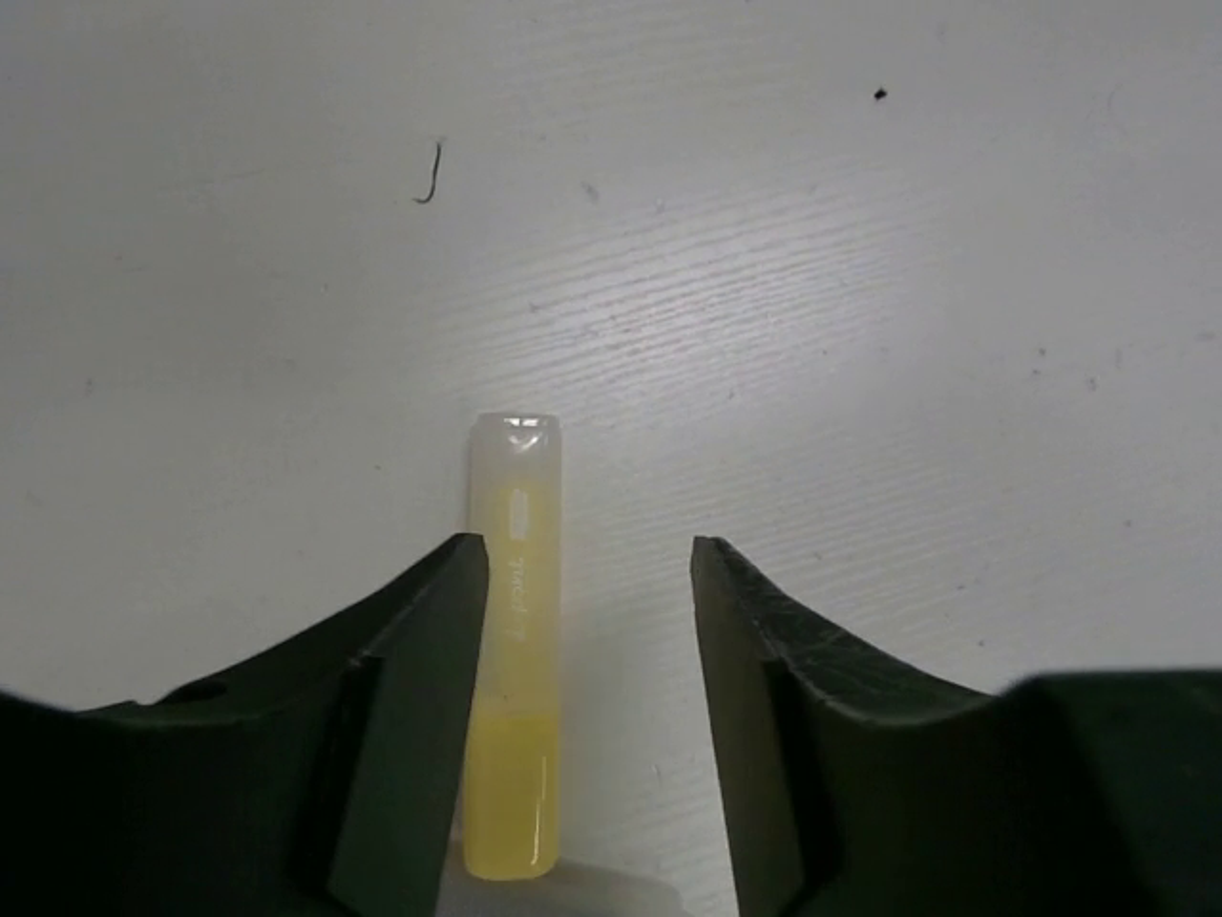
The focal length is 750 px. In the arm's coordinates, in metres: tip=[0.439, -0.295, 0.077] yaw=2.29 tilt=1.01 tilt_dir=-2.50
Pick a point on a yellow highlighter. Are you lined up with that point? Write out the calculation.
Yellow highlighter: at (518, 652)
Going straight down, the gripper lands at: (570, 551)
Offset right in the picture ~ -0.013 m
Offset up in the picture ~ -0.026 m
Picture right, in the arm's axes = (cos(yaw), sin(yaw)) = (cos(2.29), sin(2.29)) = (-0.659, 0.752)
Picture up, in the arm's axes = (-sin(yaw), cos(yaw)) = (-0.752, -0.659)
Move = offset right * picture right + offset up * picture up = -0.013 * (-0.659, 0.752) + (-0.026) * (-0.752, -0.659) = (0.028, 0.007) m
New position = tip + move = (0.439, -0.295) + (0.028, 0.007) = (0.467, -0.288) m
Length of the move = sqrt(0.028**2 + 0.007**2) = 0.029 m
Lined up (within 0.02 m)? 0.029 >= 0.02, so no
